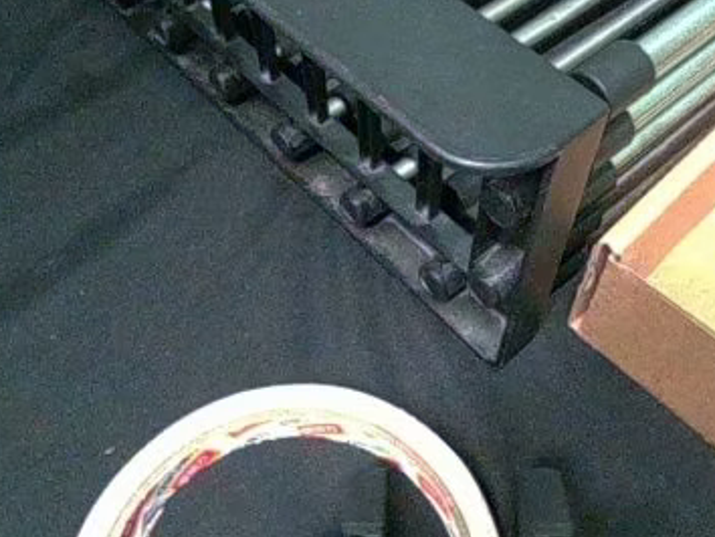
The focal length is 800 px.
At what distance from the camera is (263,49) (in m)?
0.232

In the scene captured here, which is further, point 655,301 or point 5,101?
point 5,101

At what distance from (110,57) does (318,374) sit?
143mm

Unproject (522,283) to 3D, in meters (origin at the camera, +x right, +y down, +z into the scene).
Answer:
(0.035, 0.003, 0.167)

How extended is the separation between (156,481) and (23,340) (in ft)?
0.193

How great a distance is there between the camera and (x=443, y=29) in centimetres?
14.5

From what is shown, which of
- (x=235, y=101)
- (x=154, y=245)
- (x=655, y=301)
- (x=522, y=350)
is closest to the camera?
(x=655, y=301)

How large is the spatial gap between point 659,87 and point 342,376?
0.338 ft

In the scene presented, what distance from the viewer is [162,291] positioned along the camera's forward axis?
0.221 meters

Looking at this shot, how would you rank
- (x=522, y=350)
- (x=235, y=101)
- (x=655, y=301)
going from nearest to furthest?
(x=655, y=301) < (x=522, y=350) < (x=235, y=101)

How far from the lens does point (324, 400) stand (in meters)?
0.188

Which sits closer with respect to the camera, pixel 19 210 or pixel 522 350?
pixel 522 350

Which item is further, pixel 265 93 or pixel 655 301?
pixel 265 93

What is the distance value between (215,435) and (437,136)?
0.316ft

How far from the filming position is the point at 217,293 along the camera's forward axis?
22.0cm

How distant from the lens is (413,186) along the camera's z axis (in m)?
0.209

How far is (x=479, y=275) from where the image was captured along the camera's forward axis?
18.3 centimetres

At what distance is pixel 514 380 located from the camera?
20.1cm

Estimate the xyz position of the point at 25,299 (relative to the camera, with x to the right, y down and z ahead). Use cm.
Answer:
(-8.9, 0.8, 22.2)

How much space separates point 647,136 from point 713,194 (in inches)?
1.85

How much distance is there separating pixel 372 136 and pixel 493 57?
72mm

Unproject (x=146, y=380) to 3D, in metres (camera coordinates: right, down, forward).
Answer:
(-0.053, 0.028, 0.206)

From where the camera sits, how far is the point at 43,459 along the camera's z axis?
0.196 m
